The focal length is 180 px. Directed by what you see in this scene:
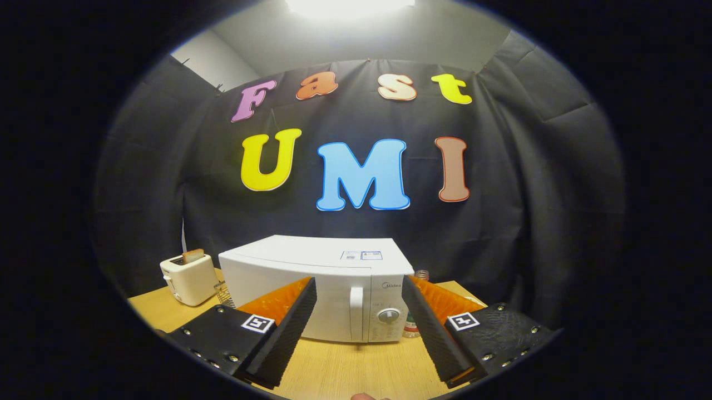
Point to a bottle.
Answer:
[422,275]

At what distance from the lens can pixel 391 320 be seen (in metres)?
0.26

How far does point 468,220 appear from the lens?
2.019 ft

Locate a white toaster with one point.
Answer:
[187, 278]

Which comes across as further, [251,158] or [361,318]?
[251,158]

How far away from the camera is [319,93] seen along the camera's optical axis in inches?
27.69

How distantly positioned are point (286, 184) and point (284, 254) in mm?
430

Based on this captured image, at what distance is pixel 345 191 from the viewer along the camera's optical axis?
667 millimetres

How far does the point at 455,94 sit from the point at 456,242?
0.79 m

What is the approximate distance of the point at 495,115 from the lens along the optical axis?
57.9 cm

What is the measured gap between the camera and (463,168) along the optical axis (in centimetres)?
62.3

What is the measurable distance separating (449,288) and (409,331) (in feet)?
1.03

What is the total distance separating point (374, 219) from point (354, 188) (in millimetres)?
148

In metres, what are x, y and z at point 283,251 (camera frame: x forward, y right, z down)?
(0.361, -0.169, 0.112)

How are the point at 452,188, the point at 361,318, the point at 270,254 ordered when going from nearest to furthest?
the point at 361,318
the point at 270,254
the point at 452,188

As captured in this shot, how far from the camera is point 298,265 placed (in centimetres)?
28.4

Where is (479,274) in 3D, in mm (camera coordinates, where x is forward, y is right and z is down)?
(585, 488, 319)

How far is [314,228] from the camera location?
0.68 m

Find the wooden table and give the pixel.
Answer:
[339, 366]

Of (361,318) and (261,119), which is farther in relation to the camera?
(261,119)
